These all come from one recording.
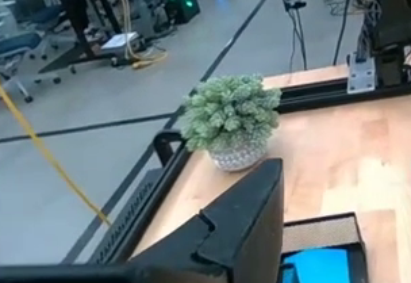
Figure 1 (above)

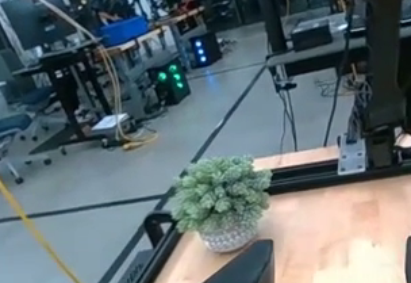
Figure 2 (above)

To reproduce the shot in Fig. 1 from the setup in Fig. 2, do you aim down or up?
down
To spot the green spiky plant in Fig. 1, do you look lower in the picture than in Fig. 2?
no
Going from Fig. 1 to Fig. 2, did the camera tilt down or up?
up
